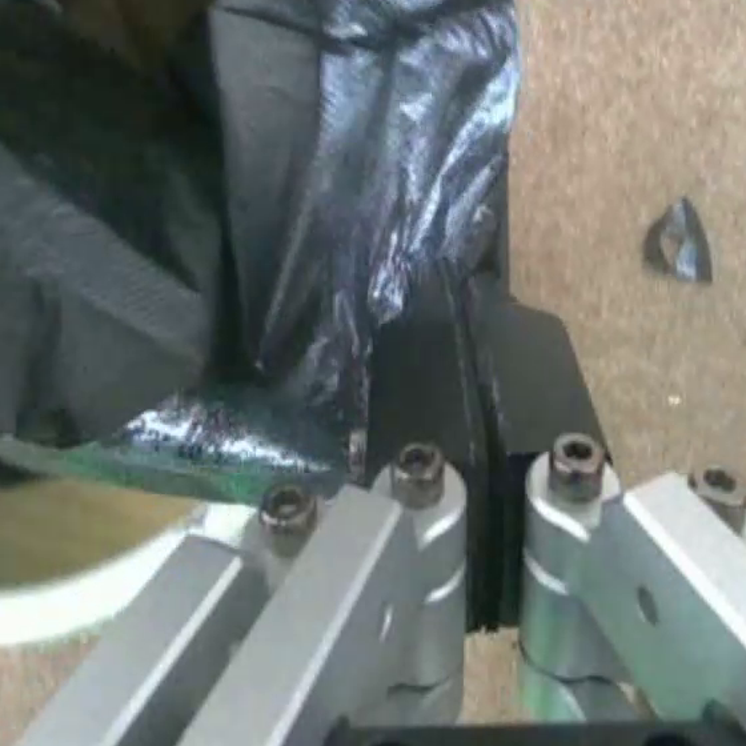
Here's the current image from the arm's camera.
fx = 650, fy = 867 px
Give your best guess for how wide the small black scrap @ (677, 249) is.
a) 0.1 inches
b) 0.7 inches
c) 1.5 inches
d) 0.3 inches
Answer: c
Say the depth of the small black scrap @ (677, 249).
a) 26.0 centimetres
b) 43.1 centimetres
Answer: b
